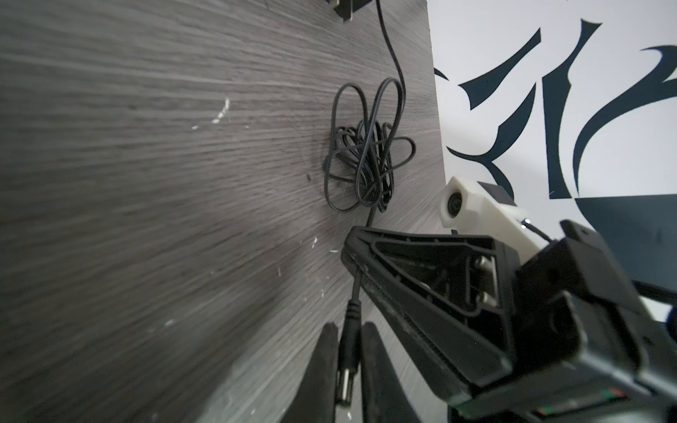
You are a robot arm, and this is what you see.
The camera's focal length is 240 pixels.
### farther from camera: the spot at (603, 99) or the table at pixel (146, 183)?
The spot at (603, 99)

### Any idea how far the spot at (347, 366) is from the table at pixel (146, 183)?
Approximately 8.3cm

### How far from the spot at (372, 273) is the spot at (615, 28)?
Approximately 42.2cm

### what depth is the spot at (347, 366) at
Approximately 7.7cm

